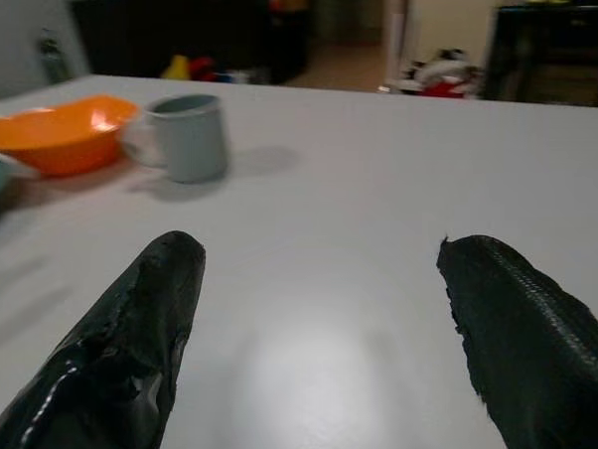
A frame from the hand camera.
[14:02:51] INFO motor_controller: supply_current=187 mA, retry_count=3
<question>What depth does the camera see the mug at (187,137) at? (in centimetres)</question>
<answer>41</answer>
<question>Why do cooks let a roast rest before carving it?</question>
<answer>Resting helps the meat hold on to its juices when it is cut.</answer>
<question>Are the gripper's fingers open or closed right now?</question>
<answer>The gripper is open, with a wide gap between its two fingers.</answer>
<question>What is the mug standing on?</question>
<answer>The mug is standing on a white table.</answer>
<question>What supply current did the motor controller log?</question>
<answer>The motor controller logged a supply current of 187 mA.</answer>
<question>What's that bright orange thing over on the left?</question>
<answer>It looks like a shallow orange bowl.</answer>
<question>What depth does the camera see the spot at pixel (180,103) at? (in centimetres)</question>
<answer>44</answer>
<question>What's the camera depth reading for the spot at pixel (49,173)? (in centimetres)</question>
<answer>47</answer>
